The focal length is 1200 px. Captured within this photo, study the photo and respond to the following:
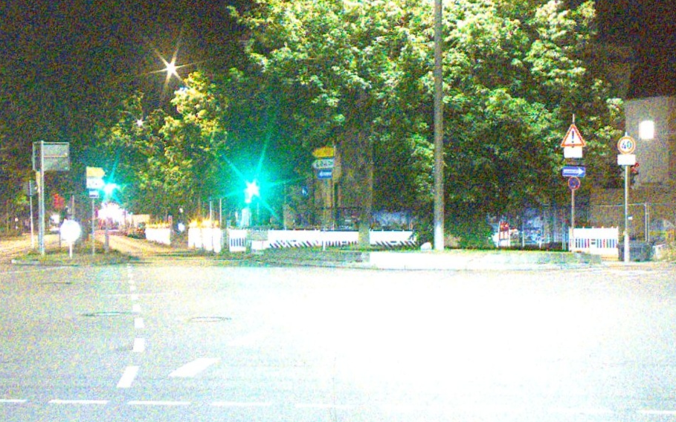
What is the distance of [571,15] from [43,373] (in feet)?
119

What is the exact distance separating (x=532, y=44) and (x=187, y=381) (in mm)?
39701

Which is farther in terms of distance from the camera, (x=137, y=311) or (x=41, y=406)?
(x=137, y=311)

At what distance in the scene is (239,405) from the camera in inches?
390

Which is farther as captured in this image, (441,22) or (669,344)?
(441,22)

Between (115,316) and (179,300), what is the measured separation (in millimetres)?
3677

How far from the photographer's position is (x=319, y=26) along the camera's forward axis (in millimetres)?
41011

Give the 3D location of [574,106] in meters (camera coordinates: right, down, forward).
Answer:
(8.72, -3.68, 44.13)

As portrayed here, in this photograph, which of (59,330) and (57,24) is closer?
(59,330)

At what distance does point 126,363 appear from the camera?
503 inches

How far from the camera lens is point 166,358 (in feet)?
43.5

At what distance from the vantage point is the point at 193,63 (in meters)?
65.1

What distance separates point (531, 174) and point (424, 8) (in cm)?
698

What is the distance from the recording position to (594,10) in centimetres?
4544

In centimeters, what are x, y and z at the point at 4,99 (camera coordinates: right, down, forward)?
(-1631, -522, 5901)

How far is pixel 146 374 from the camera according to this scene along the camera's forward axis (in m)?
11.7

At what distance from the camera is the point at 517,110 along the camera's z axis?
42724mm

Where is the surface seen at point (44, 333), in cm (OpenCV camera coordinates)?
(-395, 157, 1622)

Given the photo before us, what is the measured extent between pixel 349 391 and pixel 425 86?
2823cm

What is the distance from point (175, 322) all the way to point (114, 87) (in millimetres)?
46160

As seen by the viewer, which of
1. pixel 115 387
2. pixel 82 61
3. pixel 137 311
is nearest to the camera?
pixel 115 387

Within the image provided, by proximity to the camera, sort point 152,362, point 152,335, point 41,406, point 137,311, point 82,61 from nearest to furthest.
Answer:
1. point 41,406
2. point 152,362
3. point 152,335
4. point 137,311
5. point 82,61

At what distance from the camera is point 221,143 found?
62.5 m
